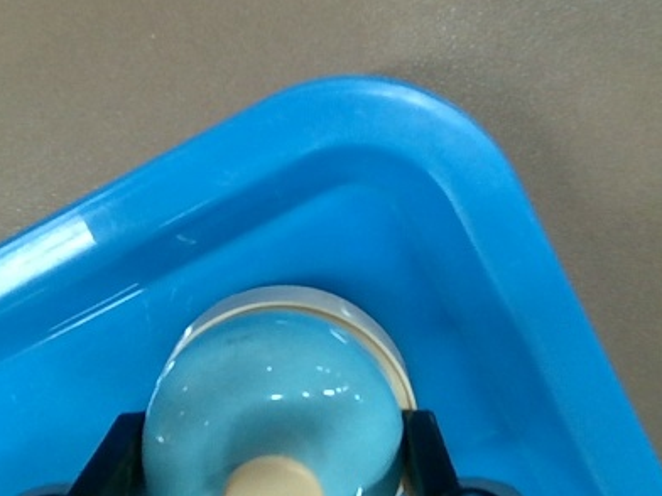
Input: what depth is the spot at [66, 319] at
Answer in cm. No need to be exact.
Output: Looks like 17 cm.
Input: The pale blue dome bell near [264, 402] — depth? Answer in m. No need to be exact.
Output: Close to 0.13 m.
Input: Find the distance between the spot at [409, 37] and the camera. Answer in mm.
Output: Looks like 157 mm.
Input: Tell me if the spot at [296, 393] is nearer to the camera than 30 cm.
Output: Yes.
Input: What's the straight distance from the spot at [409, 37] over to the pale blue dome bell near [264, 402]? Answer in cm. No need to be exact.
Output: My estimate is 9 cm.
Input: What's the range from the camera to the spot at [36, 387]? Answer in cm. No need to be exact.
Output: That's 17 cm.
